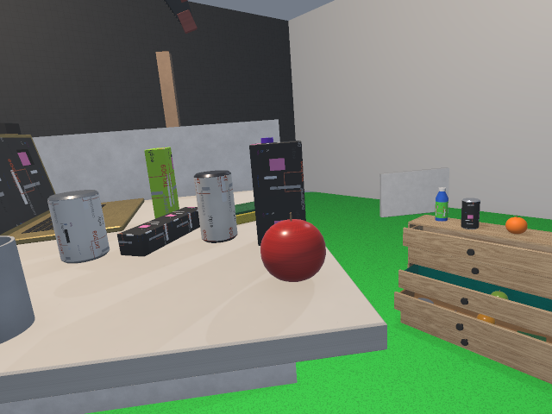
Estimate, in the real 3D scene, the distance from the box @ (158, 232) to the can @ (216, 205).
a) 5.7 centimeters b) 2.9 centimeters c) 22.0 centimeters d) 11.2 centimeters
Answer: d)
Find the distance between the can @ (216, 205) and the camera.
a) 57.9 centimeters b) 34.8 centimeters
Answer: a)
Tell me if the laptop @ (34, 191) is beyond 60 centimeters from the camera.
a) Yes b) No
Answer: a)
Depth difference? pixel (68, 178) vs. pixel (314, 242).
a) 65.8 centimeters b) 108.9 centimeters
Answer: a)
